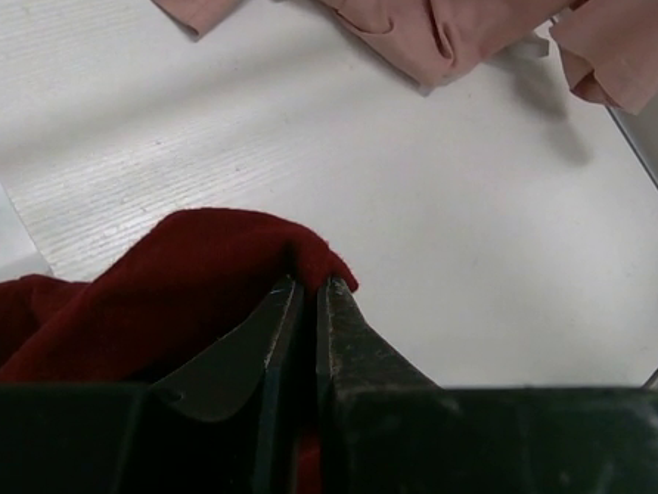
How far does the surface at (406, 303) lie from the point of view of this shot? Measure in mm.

~440 mm

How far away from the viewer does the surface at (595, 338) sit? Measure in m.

~0.516 m

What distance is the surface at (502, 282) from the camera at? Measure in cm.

~48.7 cm

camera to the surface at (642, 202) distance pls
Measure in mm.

~603 mm

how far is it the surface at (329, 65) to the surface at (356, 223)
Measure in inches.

~5.4 in

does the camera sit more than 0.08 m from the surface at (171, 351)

yes

